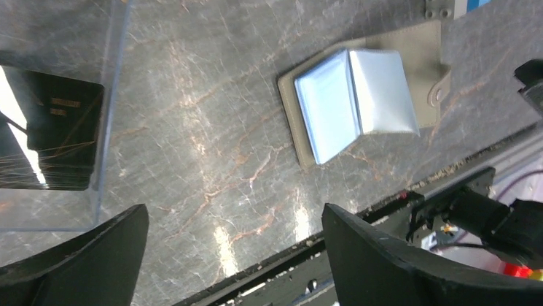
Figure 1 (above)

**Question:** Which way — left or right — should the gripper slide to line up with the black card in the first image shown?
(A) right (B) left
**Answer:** B

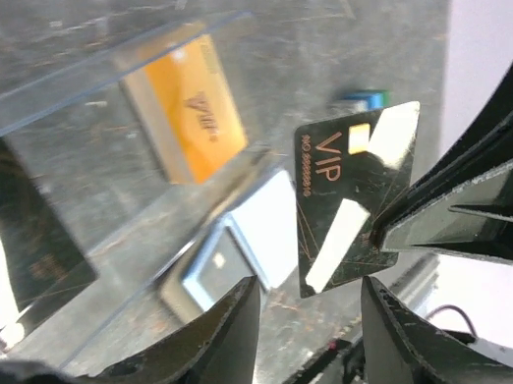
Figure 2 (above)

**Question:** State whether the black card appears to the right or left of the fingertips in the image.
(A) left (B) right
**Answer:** B

